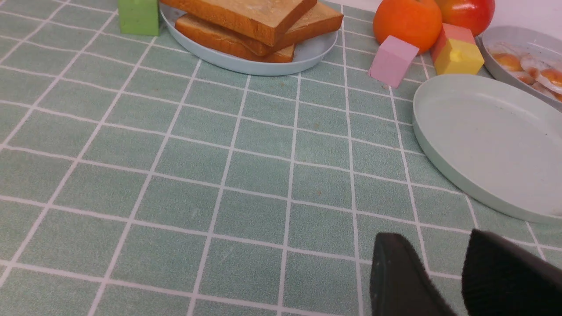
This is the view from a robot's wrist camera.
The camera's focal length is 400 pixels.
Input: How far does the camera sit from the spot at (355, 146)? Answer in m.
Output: 0.343
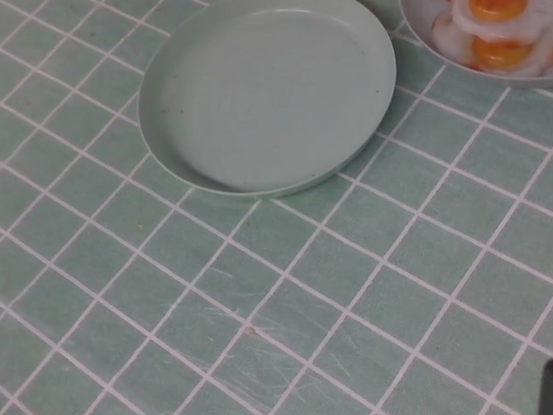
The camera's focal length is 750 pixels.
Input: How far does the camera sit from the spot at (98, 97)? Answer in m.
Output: 0.597
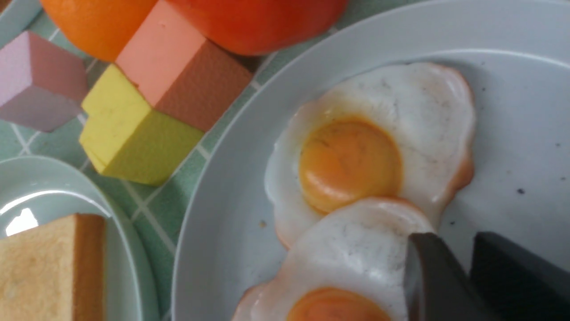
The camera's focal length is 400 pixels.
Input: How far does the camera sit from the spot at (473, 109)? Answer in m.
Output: 0.139
